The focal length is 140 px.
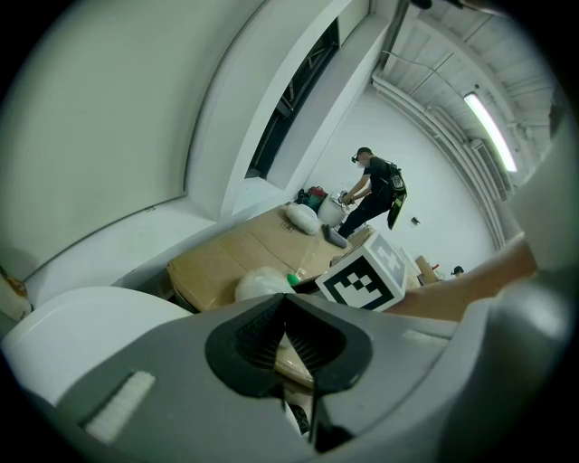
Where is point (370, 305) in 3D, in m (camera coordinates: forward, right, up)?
(0.109, 0.080, -0.073)

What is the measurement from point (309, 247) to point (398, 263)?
1.410 feet

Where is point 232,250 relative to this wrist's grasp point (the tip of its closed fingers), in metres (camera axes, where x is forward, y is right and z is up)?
(0.234, -0.154, -0.003)

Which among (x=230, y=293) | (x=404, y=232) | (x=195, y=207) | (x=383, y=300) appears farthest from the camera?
(x=404, y=232)

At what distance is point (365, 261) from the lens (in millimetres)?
113

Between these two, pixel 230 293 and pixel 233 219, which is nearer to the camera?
pixel 230 293

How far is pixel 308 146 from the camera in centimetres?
105.6

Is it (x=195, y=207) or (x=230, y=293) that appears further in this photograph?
(x=195, y=207)

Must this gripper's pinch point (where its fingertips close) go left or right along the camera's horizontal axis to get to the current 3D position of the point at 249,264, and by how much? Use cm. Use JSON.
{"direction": "left", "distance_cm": 10.7}

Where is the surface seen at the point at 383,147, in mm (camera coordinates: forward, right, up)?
(1935, 1728, 1476)

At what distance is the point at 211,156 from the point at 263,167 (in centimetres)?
88.4

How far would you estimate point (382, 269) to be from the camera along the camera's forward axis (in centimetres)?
10.5

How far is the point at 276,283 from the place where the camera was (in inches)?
10.30

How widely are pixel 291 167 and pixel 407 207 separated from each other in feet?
8.543

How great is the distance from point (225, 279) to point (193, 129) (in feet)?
1.672

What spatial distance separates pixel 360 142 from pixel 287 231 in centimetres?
250.4

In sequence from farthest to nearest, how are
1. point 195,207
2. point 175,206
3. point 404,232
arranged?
point 404,232 > point 195,207 > point 175,206

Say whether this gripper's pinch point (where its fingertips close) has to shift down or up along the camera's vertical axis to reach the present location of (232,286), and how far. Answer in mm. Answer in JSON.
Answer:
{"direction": "down", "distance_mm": 70}

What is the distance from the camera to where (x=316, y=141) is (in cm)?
113.9

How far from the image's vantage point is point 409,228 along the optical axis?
7.669ft

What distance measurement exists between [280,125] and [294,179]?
0.540 metres

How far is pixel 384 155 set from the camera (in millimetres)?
1986

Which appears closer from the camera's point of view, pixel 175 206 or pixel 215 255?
pixel 215 255

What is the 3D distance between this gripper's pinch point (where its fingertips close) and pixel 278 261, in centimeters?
30.4

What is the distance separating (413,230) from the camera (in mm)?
2317

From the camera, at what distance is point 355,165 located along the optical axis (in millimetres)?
2208

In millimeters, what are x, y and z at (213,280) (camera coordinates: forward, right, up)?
(257, -156, -108)
